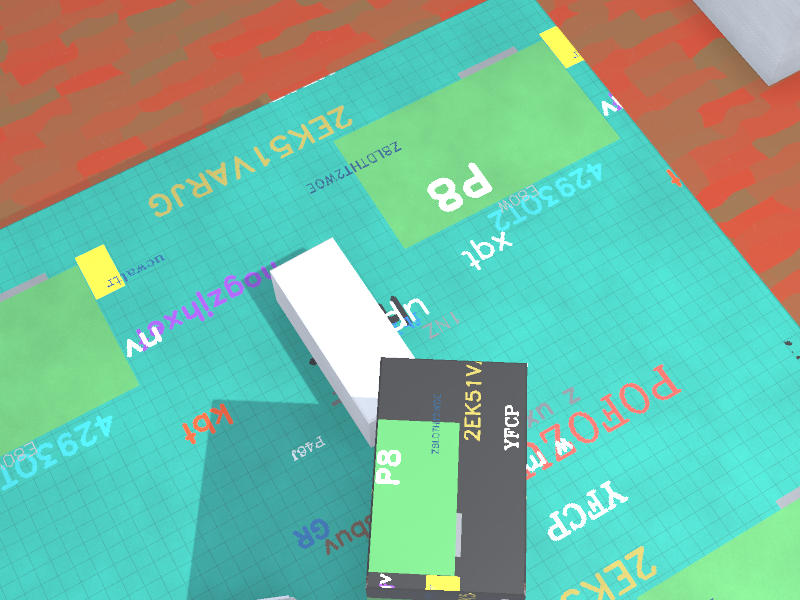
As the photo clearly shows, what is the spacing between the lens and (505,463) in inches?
19.04

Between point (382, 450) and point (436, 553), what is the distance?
4.7 centimetres

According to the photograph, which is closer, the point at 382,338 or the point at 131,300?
the point at 382,338

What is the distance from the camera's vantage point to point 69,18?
168.1 centimetres

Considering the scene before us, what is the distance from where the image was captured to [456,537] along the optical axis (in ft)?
1.54

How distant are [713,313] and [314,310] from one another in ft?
0.75

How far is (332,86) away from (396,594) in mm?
394

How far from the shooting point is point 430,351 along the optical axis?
0.69 metres

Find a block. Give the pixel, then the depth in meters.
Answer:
(339, 327), 0.653 meters

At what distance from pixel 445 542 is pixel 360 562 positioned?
17.5 cm

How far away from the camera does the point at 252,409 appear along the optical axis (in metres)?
0.67

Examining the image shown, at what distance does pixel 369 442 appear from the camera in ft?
2.16

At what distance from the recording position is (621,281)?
27.80 inches

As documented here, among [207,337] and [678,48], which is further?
[678,48]

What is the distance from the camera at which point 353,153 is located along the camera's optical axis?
0.75 meters

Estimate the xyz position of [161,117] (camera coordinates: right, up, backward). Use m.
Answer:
(-0.314, 0.240, -1.605)

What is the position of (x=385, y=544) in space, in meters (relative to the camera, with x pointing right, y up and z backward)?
(-0.006, -0.094, -0.470)

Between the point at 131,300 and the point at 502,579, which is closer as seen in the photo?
the point at 502,579
